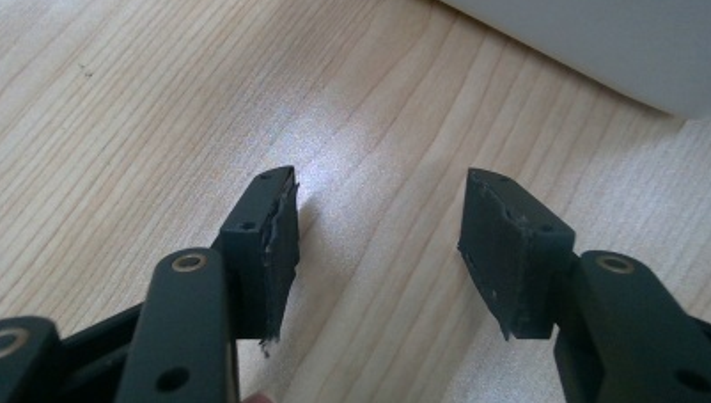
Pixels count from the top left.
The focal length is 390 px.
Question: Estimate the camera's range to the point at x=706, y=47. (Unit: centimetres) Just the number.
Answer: 9.3

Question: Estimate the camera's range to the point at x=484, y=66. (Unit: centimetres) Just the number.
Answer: 12.9

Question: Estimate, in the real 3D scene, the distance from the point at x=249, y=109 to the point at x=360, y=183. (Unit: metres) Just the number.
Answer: 0.045

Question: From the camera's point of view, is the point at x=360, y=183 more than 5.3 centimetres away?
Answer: Yep

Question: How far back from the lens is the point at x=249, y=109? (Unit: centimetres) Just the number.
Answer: 12.8

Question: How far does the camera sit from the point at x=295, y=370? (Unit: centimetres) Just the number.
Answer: 11.1

